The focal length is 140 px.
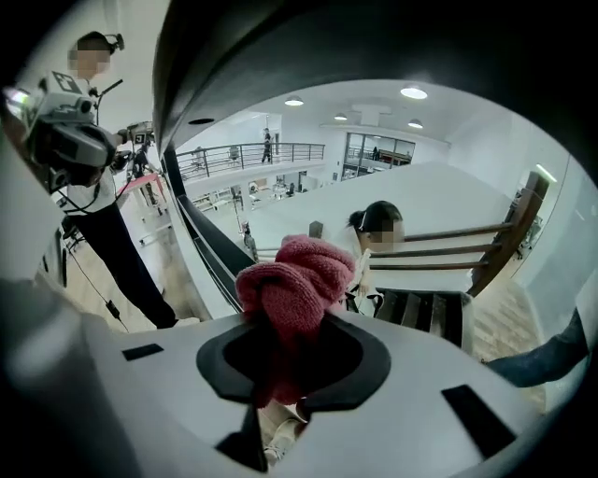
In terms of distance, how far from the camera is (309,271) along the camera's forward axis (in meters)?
0.101

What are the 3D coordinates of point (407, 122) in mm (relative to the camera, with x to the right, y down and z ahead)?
(4515, -4563, 3932)

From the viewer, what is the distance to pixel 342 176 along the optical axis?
8.082 metres

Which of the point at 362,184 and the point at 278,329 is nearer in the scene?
the point at 278,329

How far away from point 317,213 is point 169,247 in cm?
209.2

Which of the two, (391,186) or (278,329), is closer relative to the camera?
(278,329)

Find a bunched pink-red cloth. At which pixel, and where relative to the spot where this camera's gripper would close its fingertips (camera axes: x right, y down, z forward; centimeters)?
[298,279], offset (0.8, -2.2, -1.2)

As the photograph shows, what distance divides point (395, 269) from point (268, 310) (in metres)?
1.884

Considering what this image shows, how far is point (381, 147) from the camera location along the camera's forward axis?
19.380 feet

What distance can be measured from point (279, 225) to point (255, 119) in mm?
6301

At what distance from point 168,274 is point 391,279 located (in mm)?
2563

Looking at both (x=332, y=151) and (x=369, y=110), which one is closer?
(x=369, y=110)

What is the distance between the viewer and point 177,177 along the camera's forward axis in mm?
372

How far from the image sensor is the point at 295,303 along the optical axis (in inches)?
3.64

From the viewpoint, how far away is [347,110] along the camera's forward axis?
5198 mm

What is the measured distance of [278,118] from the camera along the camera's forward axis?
5.005 metres

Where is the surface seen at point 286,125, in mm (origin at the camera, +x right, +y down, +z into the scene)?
(-438, -4782, 5277)

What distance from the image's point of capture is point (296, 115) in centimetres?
516.0
